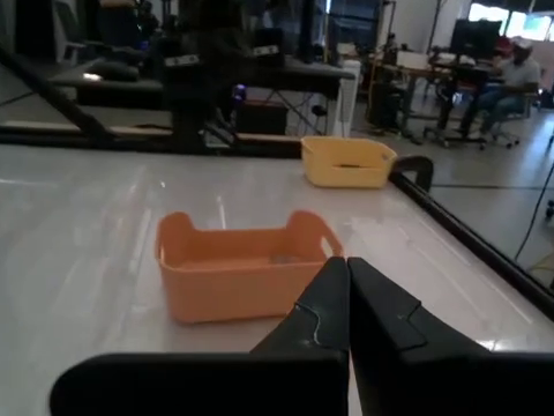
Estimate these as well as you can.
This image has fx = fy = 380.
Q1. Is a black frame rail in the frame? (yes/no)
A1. Yes

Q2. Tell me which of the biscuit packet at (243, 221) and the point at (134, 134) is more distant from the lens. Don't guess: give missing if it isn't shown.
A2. missing

